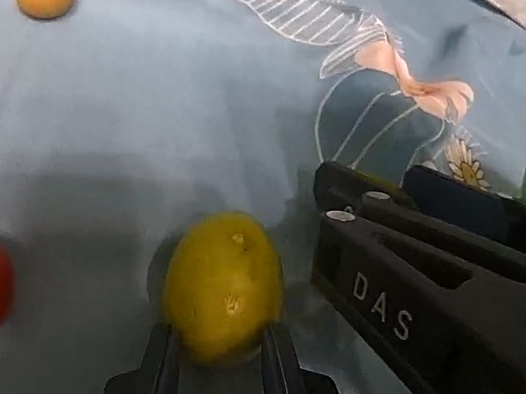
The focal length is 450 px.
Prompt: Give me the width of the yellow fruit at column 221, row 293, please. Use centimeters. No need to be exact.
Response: 3 cm.

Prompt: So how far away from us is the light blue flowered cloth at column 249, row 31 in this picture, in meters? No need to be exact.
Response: 0.21 m.

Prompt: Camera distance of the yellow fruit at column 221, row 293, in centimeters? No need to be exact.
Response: 12 cm.

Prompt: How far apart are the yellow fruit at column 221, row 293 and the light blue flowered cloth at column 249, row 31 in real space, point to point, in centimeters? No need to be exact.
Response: 15 cm.

